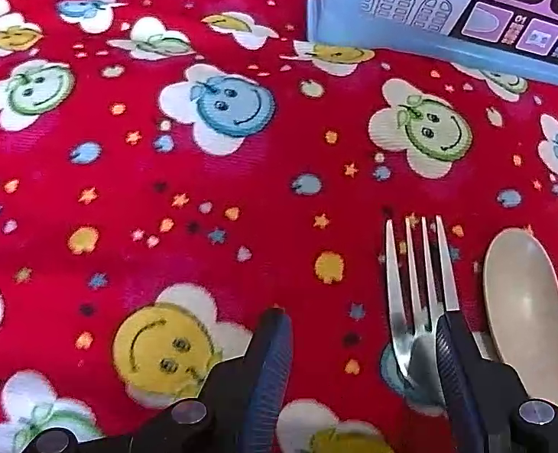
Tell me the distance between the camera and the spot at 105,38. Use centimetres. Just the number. 18.7
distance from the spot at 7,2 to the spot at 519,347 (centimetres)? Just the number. 27.8
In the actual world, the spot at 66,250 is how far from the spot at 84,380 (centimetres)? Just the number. 3.9
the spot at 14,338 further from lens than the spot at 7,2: No.
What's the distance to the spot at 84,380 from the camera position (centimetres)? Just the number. 11.2
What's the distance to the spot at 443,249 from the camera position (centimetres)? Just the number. 14.2
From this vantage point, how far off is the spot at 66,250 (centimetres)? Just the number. 13.0
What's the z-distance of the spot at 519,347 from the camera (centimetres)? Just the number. 12.6
